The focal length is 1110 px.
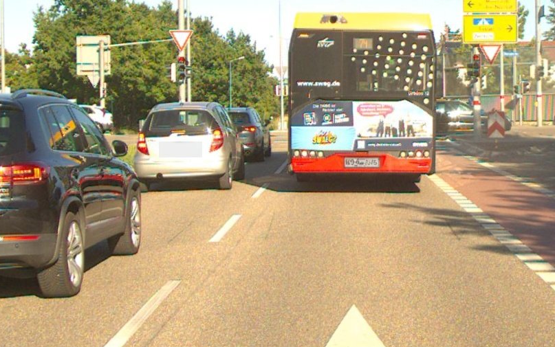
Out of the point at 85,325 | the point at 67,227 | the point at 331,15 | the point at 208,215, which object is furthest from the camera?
the point at 331,15

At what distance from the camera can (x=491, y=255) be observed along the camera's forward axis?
11.6m

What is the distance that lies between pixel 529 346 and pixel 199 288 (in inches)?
133

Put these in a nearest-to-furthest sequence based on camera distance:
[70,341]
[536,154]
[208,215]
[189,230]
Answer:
1. [70,341]
2. [189,230]
3. [208,215]
4. [536,154]

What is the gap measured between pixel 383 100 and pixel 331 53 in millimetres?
1180

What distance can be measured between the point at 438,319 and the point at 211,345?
5.97 ft

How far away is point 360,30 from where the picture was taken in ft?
61.4

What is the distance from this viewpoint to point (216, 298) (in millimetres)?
9200

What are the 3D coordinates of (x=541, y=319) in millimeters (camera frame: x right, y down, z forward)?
(1947, 1032, 8133)

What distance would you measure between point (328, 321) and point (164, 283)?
225cm

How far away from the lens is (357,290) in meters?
9.37

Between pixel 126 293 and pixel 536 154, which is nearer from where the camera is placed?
pixel 126 293

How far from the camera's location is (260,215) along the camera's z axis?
15940mm

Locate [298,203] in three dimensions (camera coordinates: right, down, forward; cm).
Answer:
(34, 44, 1754)

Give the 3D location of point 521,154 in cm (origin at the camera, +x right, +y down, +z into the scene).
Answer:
(721, -51, 3242)

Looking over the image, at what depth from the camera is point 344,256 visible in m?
11.6

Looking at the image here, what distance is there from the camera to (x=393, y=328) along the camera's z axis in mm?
7900

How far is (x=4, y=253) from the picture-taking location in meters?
8.59

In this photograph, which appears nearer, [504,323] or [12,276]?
[504,323]

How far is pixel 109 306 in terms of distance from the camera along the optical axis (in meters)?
8.97

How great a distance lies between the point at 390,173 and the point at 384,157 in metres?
0.80

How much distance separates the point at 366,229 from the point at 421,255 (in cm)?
247

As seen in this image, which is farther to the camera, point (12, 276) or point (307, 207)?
point (307, 207)
